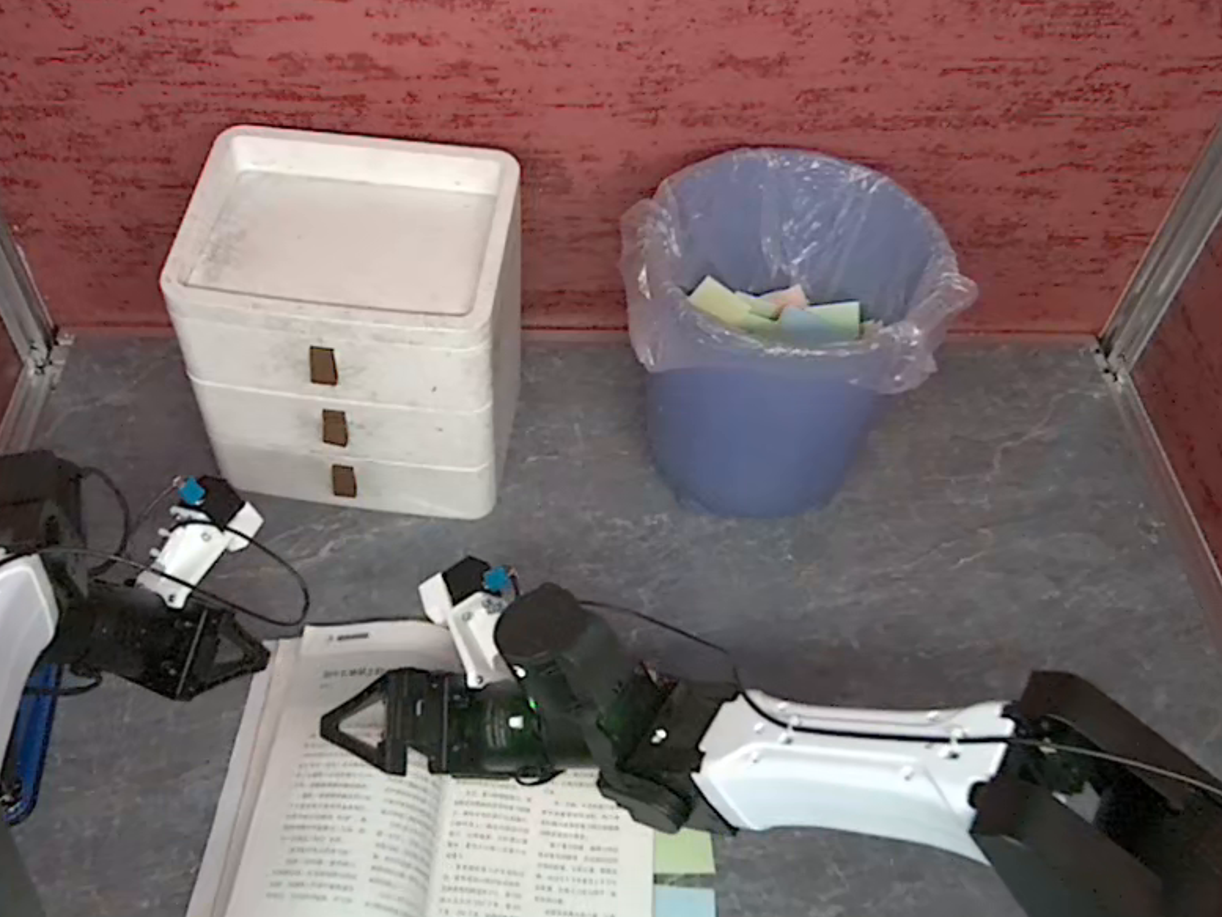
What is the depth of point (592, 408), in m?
1.178
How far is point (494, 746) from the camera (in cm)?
73.2
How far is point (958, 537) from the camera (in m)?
1.073
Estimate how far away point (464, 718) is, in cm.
74.3
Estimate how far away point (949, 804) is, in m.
0.507
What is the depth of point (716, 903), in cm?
86.1
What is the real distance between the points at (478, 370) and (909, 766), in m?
0.499
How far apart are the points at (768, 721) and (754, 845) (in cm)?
31.9
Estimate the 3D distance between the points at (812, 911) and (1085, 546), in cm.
45.7
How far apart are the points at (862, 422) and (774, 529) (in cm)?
15.2
